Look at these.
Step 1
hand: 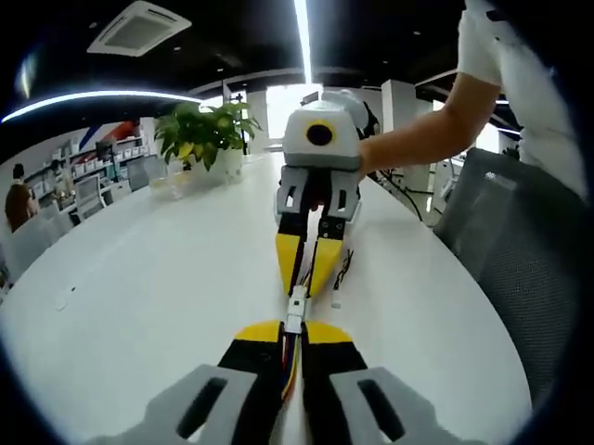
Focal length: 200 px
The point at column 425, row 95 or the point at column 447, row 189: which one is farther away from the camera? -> the point at column 425, row 95
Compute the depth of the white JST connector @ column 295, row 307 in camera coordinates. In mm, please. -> ~131 mm
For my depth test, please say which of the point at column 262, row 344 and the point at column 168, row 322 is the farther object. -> the point at column 168, row 322
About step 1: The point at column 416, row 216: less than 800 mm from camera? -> yes
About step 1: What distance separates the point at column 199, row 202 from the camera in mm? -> ~477 mm
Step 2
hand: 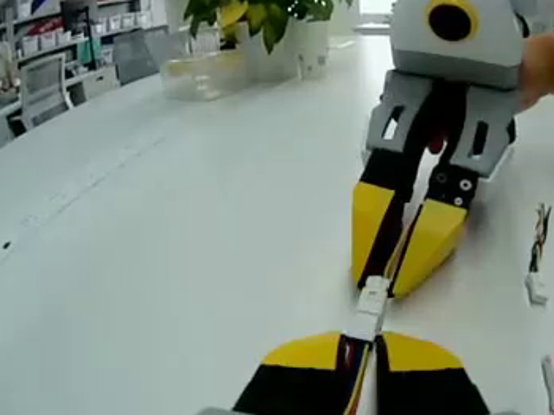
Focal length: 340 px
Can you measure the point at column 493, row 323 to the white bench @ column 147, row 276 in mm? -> ~190 mm
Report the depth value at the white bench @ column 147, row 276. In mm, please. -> ~194 mm
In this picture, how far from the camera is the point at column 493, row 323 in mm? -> ~122 mm
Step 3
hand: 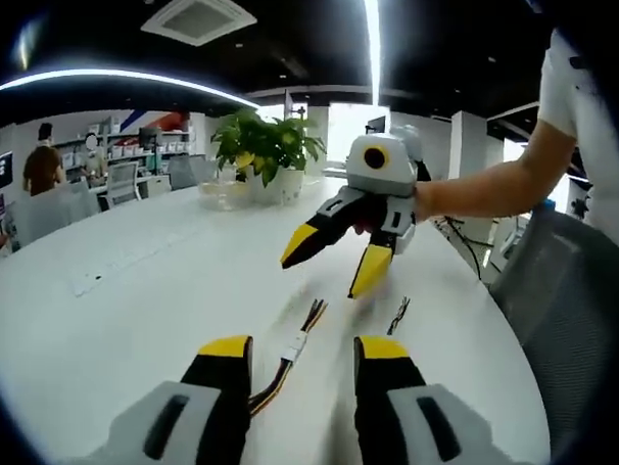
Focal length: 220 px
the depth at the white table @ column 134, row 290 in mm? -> ~209 mm
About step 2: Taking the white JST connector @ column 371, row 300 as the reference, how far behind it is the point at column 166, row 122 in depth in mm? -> ~348 mm
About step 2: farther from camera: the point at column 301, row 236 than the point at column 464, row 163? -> yes
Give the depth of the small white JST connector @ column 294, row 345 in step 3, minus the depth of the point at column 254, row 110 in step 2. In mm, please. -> -297 mm
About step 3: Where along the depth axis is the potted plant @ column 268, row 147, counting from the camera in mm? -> ~603 mm
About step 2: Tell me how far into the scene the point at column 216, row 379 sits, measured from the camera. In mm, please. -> ~130 mm
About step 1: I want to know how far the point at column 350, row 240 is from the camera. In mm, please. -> ~267 mm
